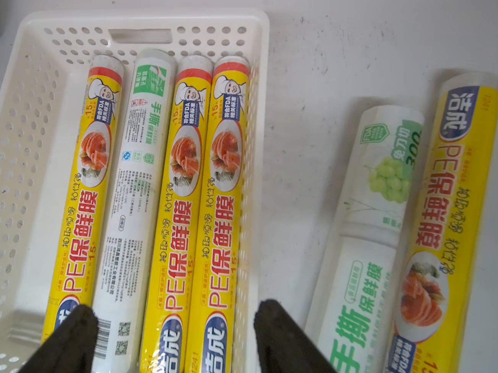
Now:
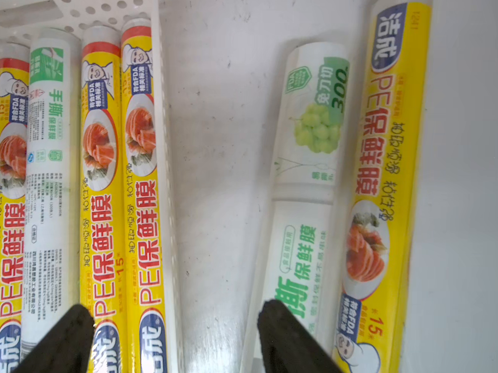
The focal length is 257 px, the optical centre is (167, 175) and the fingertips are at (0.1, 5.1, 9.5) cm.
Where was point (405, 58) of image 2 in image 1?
[474, 133]
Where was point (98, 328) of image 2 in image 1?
[167, 320]
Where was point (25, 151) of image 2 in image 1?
[106, 147]
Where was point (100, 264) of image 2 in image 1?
[176, 262]
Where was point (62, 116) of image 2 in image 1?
[158, 126]
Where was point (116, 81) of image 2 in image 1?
[206, 105]
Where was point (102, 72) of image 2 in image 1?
[197, 95]
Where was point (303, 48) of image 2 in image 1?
[382, 108]
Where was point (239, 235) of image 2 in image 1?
[297, 262]
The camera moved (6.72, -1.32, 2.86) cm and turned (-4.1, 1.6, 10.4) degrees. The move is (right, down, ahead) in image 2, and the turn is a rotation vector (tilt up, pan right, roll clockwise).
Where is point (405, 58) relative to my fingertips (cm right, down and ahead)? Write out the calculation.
In image 1: (474, 133)
Lens distortion: small
Without the rotation = (474, 133) rotated by (4.1, -1.6, -10.4) degrees = (450, 62)
Disparity in x = 450 − 405 = 45 px
Pixels from centre = 450 − 167 = 283 px
Depth = (focal length × move right − pixels from centre × move ahead) ÷ disparity = (257 × 6.72 − 283 × 2.86) ÷ 45 = (1727.04 − 809.38) ÷ 45 = 917.66 ÷ 45 = 20.4 cm
Right of the camera ≈ 18.9 cm
Down from the camera ≈ -8.8 cm
From the fingertips = (right, down, depth) − fingertips = (18.9, -8.8, 20.4) − (0.1, 5.1, 9.5) = (18.8, -13.9, 10.9) cm
Between the fingers? no
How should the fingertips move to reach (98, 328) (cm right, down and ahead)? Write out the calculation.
In image 1: (167, 320)
Lens distortion: small
Without the rotation = (167, 320) rotated by (4.1, -1.6, -10.4) degrees = (184, 295)
Disparity in x = 184 − 98 = 86 px
Pixels from centre = 184 − 167 = 17 px
Depth = (focal length × move right − pixels from centre × move ahead) ÷ disparity = (257 × 6.72 − 17 × 2.86) ÷ 86 = (1727.04 − 48.62) ÷ 86 = 1678.42 ÷ 86 = 19.5 cm
Right of the camera ≈ -5.2 cm
Down from the camera ≈ 10.9 cm
From the fingertips = (right, down, depth) − fingertips = (-5.2, 10.9, 19.5) − (0.1, 5.1, 9.5) = (-5.3, 5.8, 10.0) cm
Between the fingers? no
